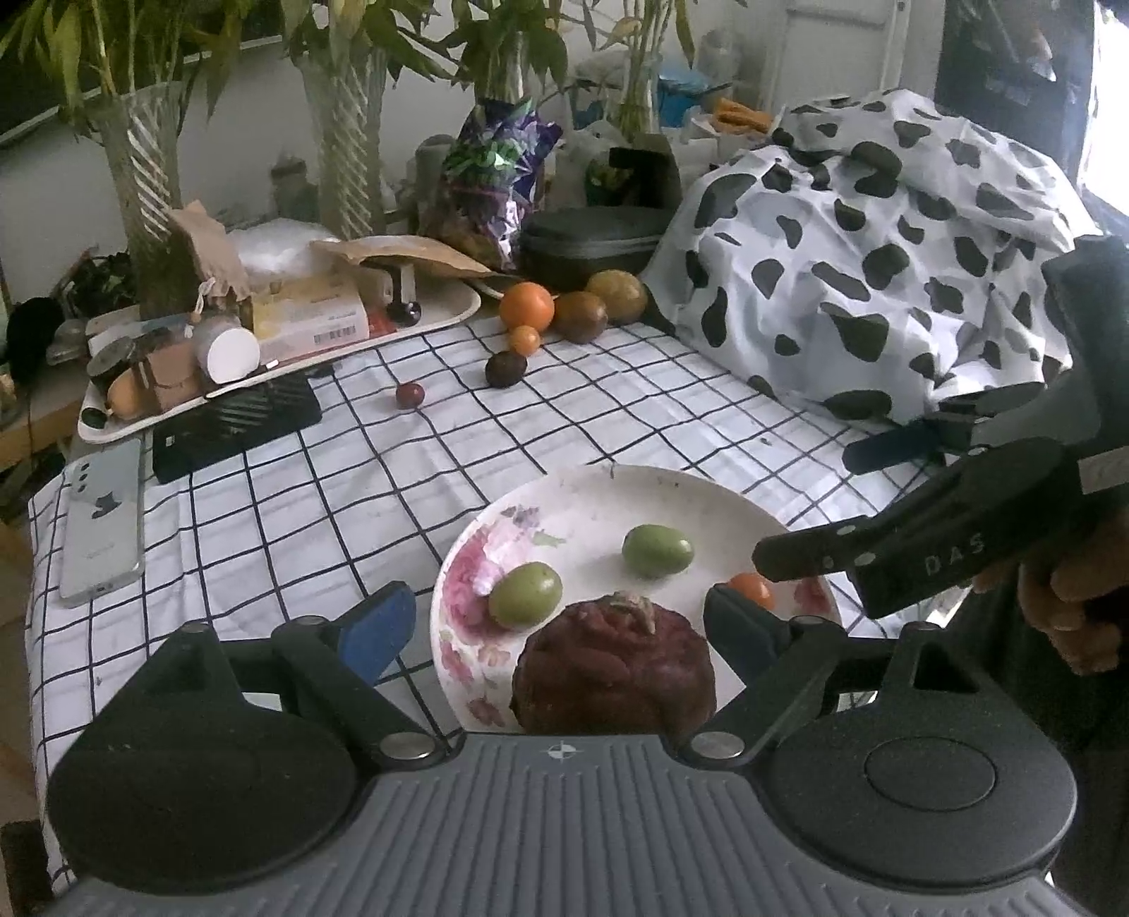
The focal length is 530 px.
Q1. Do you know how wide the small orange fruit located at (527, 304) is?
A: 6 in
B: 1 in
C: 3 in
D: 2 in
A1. D

